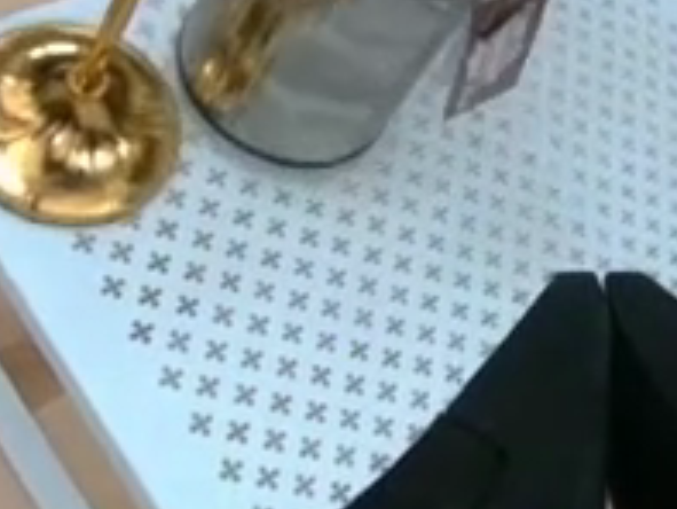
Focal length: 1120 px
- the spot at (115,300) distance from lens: 35.0 cm
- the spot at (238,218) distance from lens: 37.6 cm
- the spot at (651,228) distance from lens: 43.7 cm
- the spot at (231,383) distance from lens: 35.4 cm
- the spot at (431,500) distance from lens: 6.5 cm
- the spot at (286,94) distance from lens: 36.1 cm
